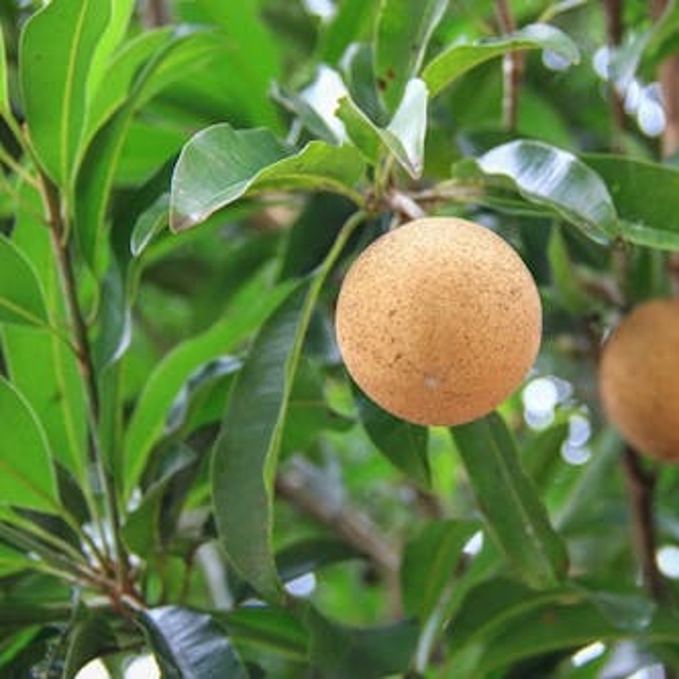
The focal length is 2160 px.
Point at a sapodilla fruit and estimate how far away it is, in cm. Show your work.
Pixel: (439, 321)
Edges: (410, 421), (465, 221)
Apparent size = √((465 - 410)² + (421 - 221)²) = 207 px
Real size ≈ 6.1 cm
Depth = focal length · real size / apparent size = 2160 · 6.1 / 207 = 63.7 cm
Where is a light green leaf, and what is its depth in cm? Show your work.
Pixel: (257, 441)
Edges: (237, 571), (323, 270)
Apparent size = √((323 - 237)² + (571 - 270)²) = 313 px
Real size ≈ 9.9 cm
Depth = focal length · real size / apparent size = 2160 · 9.9 / 313 = 68.3 cm
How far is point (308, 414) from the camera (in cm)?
80.2
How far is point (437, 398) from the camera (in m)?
0.634
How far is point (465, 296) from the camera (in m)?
0.626
